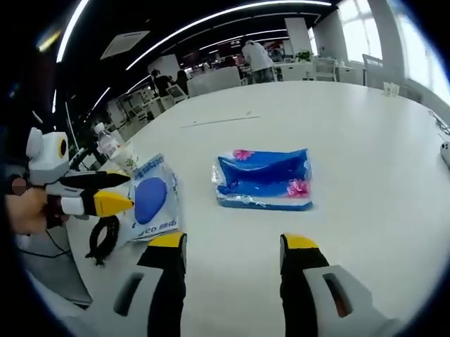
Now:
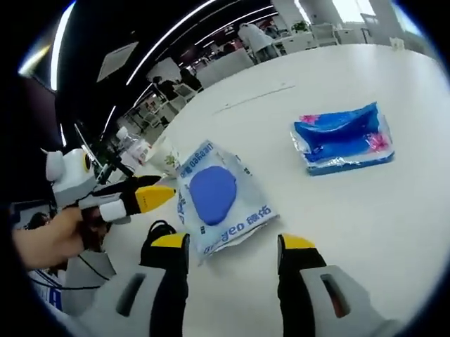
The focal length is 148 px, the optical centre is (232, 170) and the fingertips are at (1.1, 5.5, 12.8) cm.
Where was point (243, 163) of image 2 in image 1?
[178, 180]
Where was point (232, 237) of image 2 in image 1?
[145, 235]
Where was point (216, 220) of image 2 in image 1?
[144, 220]
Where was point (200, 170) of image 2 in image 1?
[148, 177]
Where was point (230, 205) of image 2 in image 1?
[156, 212]
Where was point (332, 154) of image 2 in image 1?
[245, 191]
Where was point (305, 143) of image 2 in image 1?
[223, 176]
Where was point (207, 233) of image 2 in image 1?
[135, 228]
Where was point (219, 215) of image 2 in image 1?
[147, 218]
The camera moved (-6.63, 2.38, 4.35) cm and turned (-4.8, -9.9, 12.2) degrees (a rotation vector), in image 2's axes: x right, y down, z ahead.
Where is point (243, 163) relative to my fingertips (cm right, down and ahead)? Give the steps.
Match in image 1: (178, 180)
Lens distortion: small
With the camera's turn undone = (178, 180) rotated by (4.8, 9.9, -12.2) degrees = (207, 175)
Disparity in x = 207 - 243 = -36 px
Pixels from centre = 207 - 232 = -25 px
Depth = (focal length · move right - pixels from centre · move ahead) / disparity = (148 · (-6.63) - (-25) · 4.35) / (-36) = (-981.24 - (-108.75)) / (-36) = -872.49 / (-36) = 24.2 cm
Right of the camera = (x - centre x) · depth / focal length = (243 - 232) · 24.2 / 148 = 1.8 cm
Down from the camera = (y - centre y) · depth / focal length = (163 - 170) · 24.2 / 148 = -1.1 cm
From the fingertips = (right, down, depth) - fingertips = (1.8, -1.1, 24.2) - (1.1, 5.5, 12.8) = (0.7, -6.6, 11.4) cm
If I closed now, would that point be between the fingertips? no
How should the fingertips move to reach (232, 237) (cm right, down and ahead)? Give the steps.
Match in image 1: (145, 235)
Lens distortion: too large to triangulate
Estimated depth ≈ 13.8 cm
Right of the camera ≈ 0.0 cm
Down from the camera ≈ 6.8 cm
From the fingertips = (right, down, depth) - fingertips = (0.0, 6.8, 13.8) - (1.1, 5.5, 12.8) = (-1.1, 1.3, 1.0) cm
If I closed now, would that point be between the fingertips? maybe
